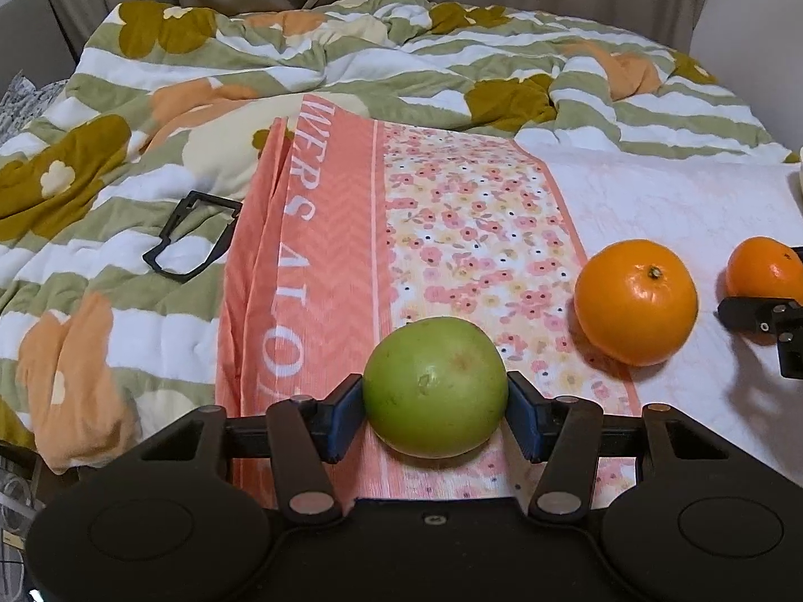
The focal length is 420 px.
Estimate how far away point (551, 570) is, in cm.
4.7
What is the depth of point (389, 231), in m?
0.226
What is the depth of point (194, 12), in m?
0.633
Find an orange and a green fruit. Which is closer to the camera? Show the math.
Orange: pixel (636, 297), depth ≈ 15.6 cm
Green fruit: pixel (436, 378), depth ≈ 12.2 cm
Compare the depths: 12.2 < 15.6
Closer: green fruit
